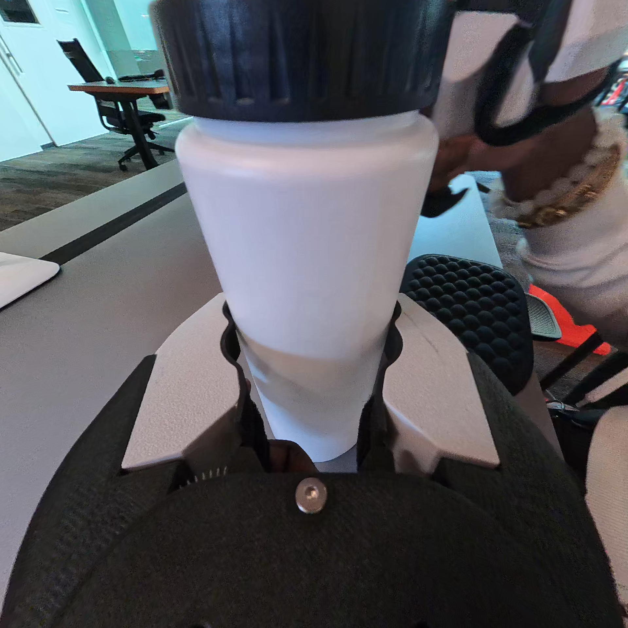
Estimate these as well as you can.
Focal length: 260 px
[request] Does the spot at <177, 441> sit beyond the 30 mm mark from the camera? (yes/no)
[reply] yes
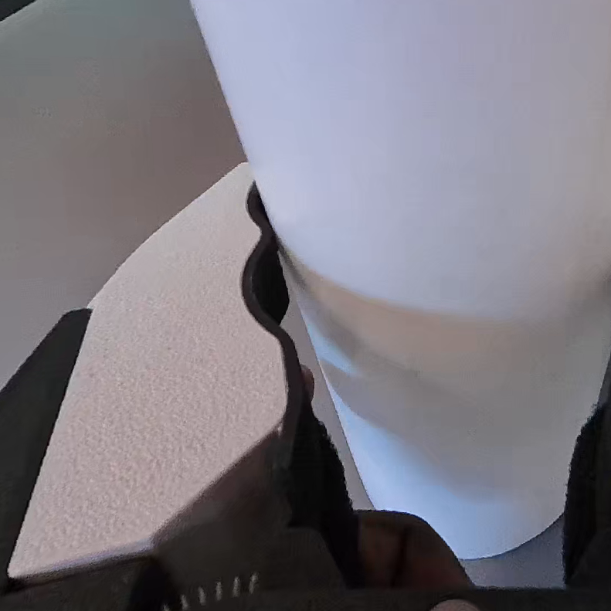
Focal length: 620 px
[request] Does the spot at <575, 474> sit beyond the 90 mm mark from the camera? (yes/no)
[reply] yes
